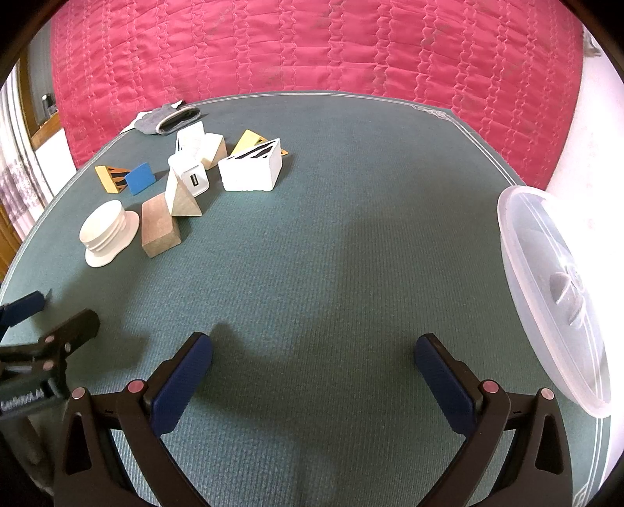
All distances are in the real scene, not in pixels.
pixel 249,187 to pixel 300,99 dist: 0.308 m
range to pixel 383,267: 0.143 m
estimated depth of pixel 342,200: 0.181 m
